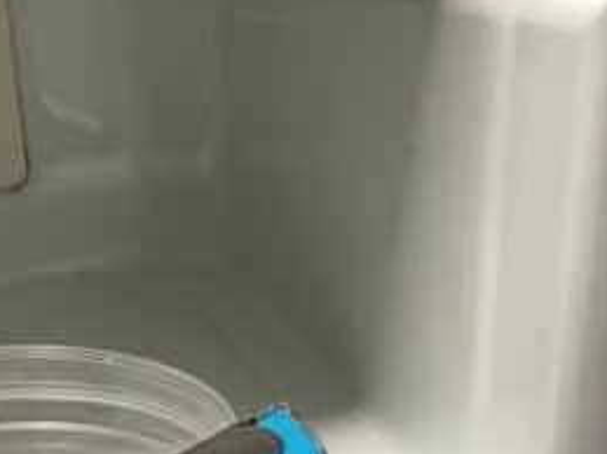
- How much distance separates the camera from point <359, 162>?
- Approximately 0.327 m.
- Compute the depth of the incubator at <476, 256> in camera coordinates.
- Approximately 0.253 m.
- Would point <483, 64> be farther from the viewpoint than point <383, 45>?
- No.
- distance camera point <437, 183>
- Approximately 0.273 m.
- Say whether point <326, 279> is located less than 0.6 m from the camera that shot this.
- Yes.
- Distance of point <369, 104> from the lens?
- Approximately 0.315 m.
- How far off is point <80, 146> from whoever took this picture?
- Approximately 0.454 m.
